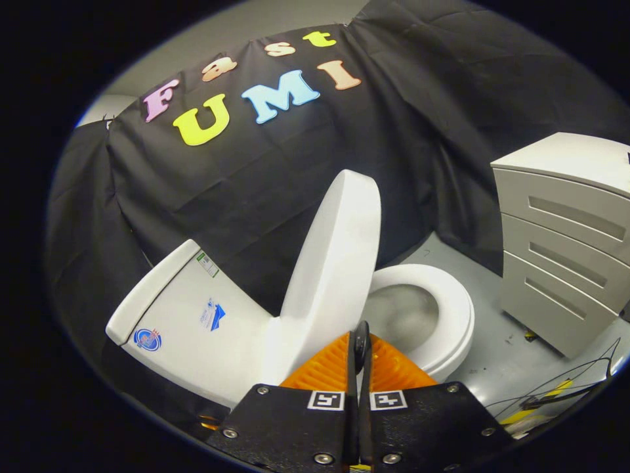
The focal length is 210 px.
How far away from the viewer does the tank seen at (x=192, y=322) sit, in millimeters?
Somewhere near 306mm.
Where along the depth axis is point (x=420, y=169), counting from the camera, in millimeters?
Around 1100mm.
How far does the camera sit from point (x=293, y=197), in millimeters?
About 1072mm.
What depth would a depth sensor at the camera report for point (x=456, y=266), in millimeters?
863mm from the camera.
I need the actual distance from the tank seen at (x=192, y=322) to point (x=420, y=169), not the on-screen one. In millimeters, please.
~1303mm
Point (x=456, y=266) to point (x=388, y=169), how far, in millimeters?
About 718mm.
